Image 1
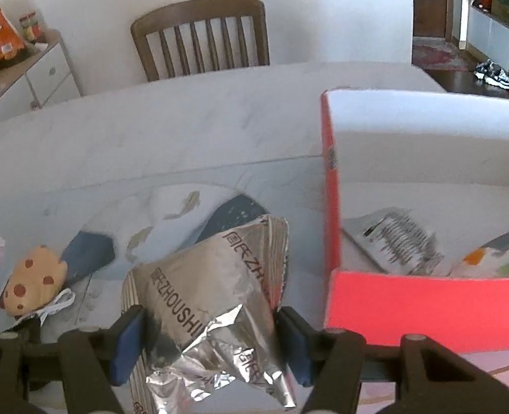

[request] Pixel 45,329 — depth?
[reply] Judging by eye, pixel 45,329 is 30.3 cm from the camera.
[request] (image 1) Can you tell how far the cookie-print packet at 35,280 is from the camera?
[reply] The distance from the camera to the cookie-print packet at 35,280 is 29.9 cm.
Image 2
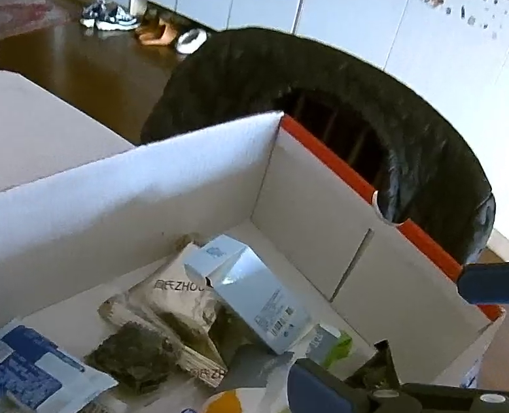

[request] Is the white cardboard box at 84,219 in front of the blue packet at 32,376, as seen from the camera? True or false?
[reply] false
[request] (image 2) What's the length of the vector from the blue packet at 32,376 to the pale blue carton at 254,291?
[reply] The distance from the blue packet at 32,376 to the pale blue carton at 254,291 is 13.3 cm.
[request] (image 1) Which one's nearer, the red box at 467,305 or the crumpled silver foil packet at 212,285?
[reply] In the comparison between the red box at 467,305 and the crumpled silver foil packet at 212,285, the closer to the camera is the crumpled silver foil packet.
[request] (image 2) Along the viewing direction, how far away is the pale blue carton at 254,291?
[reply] Relative to the camera, the pale blue carton at 254,291 sits at a depth of 27.4 cm.
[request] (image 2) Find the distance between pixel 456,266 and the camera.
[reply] The depth at pixel 456,266 is 28.3 cm.
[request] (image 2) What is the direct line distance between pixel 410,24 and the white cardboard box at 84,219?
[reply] The segment joining pixel 410,24 and the white cardboard box at 84,219 has a length of 169.4 cm.
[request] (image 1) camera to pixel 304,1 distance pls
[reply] Measured from the camera, pixel 304,1 is 114.8 cm away.
